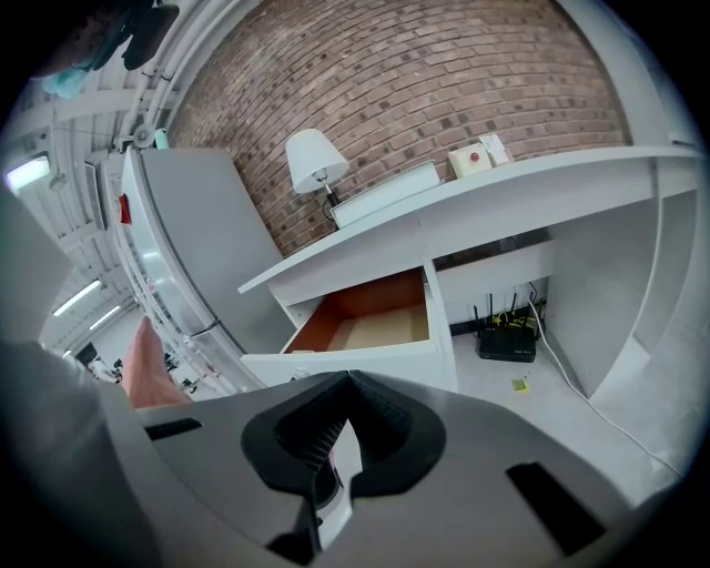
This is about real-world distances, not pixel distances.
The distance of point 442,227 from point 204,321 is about 26.2 in.
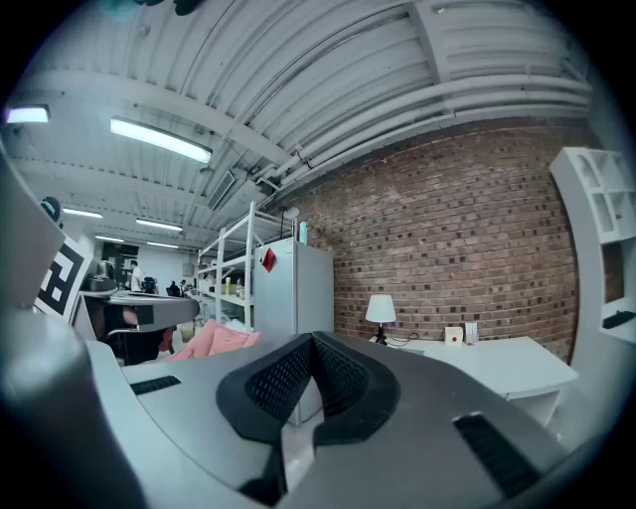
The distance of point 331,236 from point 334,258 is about 8.9 in.
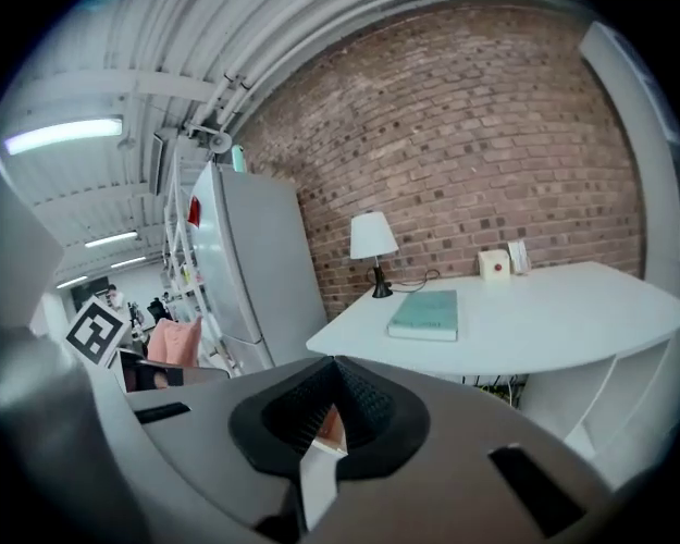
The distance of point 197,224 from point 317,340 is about 30.1 in.
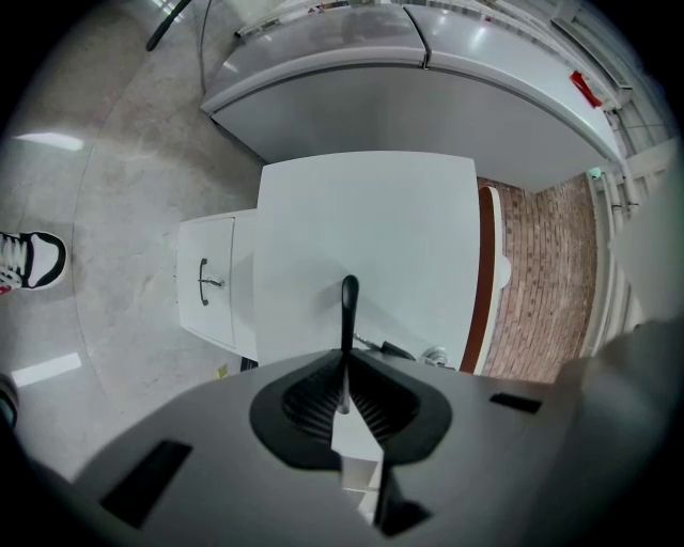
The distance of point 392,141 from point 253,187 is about 24.2 in.
